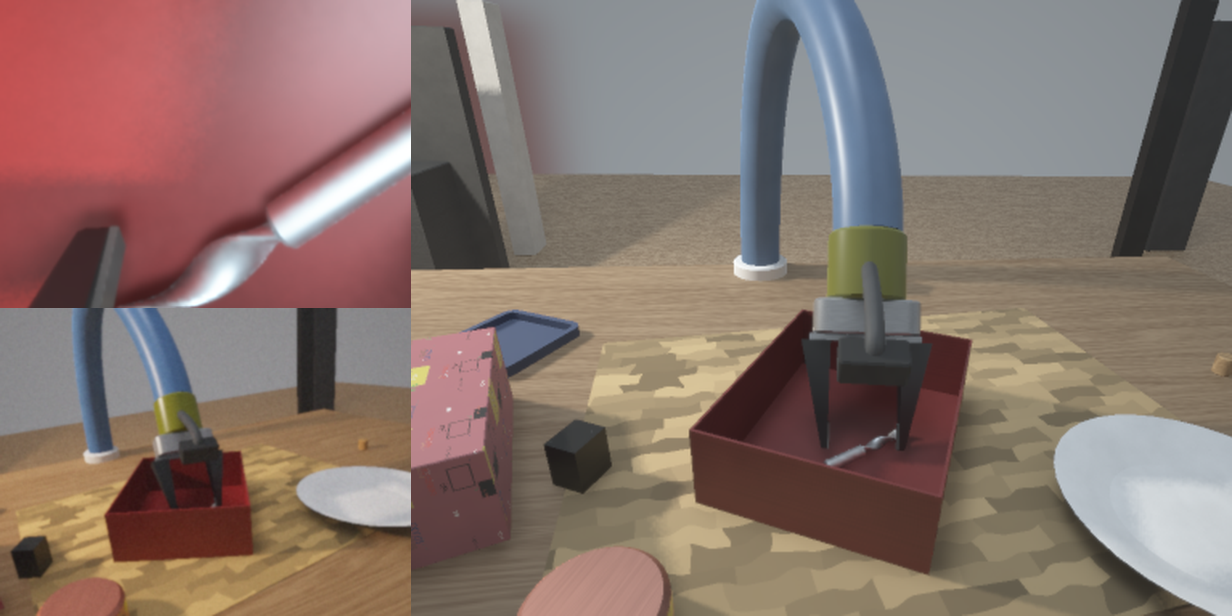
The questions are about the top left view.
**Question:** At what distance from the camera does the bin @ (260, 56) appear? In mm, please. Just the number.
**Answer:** 117

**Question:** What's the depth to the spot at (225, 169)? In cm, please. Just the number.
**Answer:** 12.5

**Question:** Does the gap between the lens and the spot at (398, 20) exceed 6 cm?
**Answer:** Yes.

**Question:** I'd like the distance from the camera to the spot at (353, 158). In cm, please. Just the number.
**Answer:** 11.2

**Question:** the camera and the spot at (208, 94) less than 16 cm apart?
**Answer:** Yes.

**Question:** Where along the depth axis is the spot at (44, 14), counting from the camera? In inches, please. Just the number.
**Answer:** 4.7

